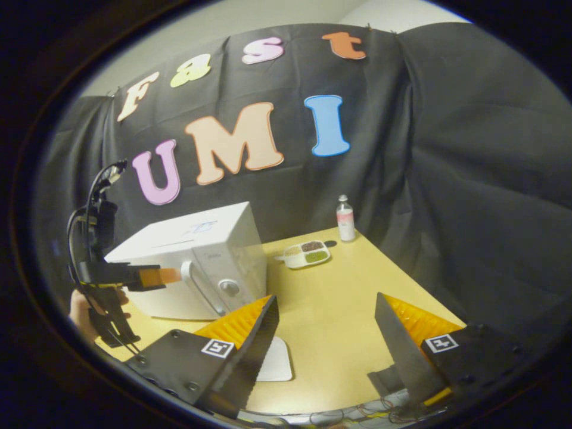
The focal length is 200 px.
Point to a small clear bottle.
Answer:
(345, 218)

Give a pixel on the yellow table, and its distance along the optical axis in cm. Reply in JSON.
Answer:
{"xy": [335, 297], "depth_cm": 41.7}

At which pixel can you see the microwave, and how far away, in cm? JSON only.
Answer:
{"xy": [198, 261], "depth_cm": 33.6}

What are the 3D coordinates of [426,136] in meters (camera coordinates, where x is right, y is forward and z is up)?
(0.572, 0.577, 0.393)

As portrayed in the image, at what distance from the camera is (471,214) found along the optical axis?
44.1cm

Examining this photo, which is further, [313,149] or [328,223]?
[328,223]

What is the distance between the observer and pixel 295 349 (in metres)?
0.291

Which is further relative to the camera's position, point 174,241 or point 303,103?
point 303,103

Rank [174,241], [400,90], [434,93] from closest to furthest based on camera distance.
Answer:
[174,241]
[434,93]
[400,90]

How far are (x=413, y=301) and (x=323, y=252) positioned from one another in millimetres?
356

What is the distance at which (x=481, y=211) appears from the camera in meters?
0.391

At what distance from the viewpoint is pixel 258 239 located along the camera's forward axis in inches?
24.21

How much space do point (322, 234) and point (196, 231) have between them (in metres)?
0.530

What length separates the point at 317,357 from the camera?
0.849 ft

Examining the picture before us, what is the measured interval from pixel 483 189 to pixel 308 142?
69.3cm

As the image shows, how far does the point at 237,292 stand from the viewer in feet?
1.161

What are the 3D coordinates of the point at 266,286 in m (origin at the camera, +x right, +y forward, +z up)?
(-0.065, 0.525, -0.239)

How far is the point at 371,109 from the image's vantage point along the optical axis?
25.08 inches

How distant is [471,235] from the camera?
1.469 feet

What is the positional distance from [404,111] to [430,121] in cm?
14.2
